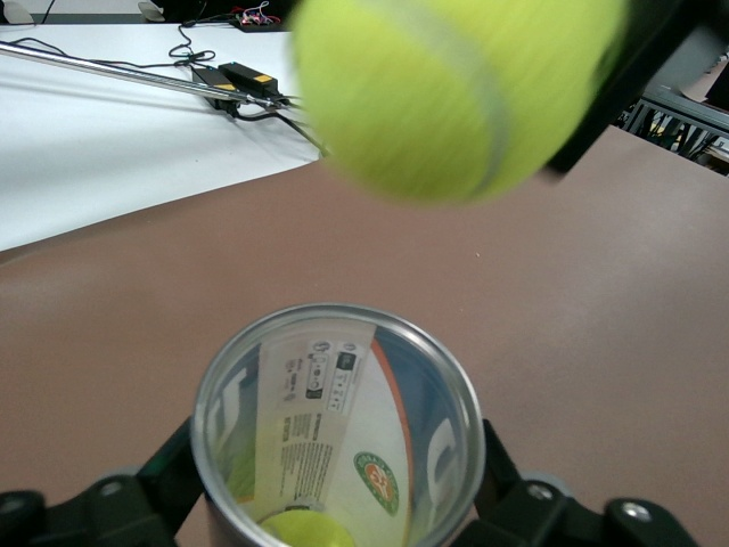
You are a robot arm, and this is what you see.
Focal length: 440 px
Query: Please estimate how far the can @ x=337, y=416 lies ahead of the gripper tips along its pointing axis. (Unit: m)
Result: 0.013
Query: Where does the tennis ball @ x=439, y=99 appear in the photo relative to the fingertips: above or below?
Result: above
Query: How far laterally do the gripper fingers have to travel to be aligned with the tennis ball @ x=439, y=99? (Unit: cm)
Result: 3.0 to the right
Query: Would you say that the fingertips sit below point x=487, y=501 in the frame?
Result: no
